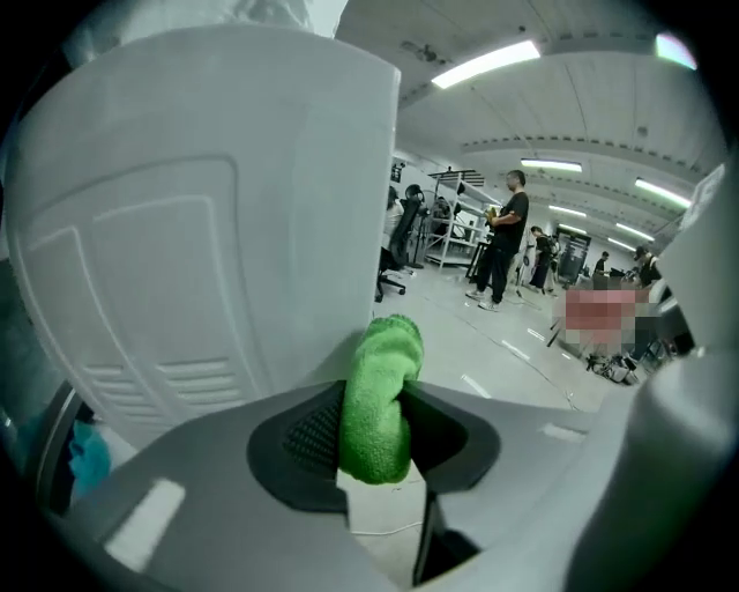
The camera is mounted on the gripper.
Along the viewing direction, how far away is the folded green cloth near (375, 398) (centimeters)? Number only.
7.7
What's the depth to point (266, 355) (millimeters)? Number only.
89
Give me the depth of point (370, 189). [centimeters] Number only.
7.7
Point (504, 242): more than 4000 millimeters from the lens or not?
No
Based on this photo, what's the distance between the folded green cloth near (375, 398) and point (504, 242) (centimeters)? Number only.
259.1
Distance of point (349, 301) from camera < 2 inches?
No
